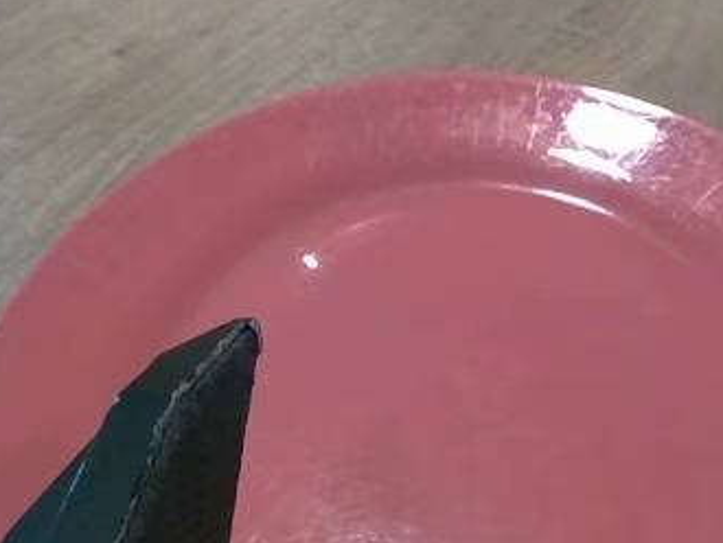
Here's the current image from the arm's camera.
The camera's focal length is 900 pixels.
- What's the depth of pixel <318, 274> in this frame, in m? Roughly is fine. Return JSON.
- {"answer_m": 0.23}
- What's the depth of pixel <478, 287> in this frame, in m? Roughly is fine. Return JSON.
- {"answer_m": 0.23}
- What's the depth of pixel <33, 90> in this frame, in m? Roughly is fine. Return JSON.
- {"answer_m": 0.31}
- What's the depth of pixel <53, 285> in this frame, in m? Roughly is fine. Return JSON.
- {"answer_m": 0.22}
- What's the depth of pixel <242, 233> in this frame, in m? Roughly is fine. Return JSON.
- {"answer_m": 0.24}
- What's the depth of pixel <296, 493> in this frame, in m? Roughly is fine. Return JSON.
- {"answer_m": 0.19}
